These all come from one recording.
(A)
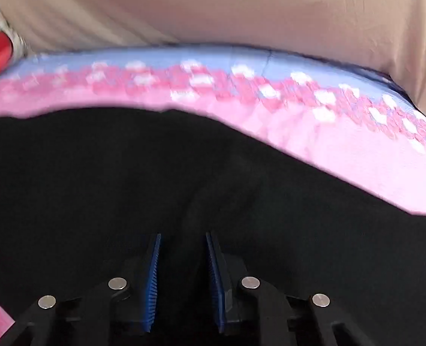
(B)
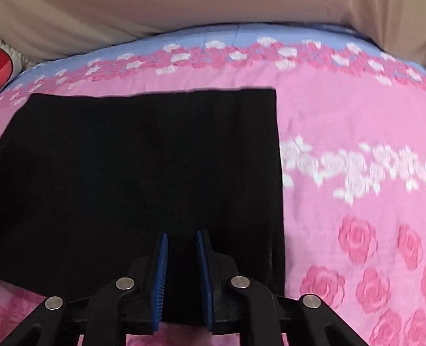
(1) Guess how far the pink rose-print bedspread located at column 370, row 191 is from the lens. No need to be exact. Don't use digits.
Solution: One hundred sixty-nine millimetres
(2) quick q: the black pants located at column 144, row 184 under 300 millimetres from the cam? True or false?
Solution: True
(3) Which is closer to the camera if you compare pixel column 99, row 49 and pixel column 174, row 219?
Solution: Pixel column 174, row 219
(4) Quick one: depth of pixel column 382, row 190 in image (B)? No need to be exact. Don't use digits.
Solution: One hundred sixty-eight millimetres
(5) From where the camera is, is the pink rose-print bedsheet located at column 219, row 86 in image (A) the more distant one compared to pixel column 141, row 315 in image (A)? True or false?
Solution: True
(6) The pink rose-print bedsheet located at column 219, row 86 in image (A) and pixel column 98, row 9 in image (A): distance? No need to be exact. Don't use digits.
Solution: Three hundred twenty millimetres
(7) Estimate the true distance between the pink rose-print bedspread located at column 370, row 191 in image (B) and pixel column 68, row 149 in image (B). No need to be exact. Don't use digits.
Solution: Two hundred seventy-two millimetres
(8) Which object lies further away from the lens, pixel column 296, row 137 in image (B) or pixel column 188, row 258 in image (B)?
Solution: Pixel column 296, row 137 in image (B)
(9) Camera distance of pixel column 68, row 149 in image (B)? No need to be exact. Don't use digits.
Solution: One hundred eighty-two millimetres
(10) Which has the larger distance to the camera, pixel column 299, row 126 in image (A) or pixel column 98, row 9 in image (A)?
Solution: Pixel column 98, row 9 in image (A)
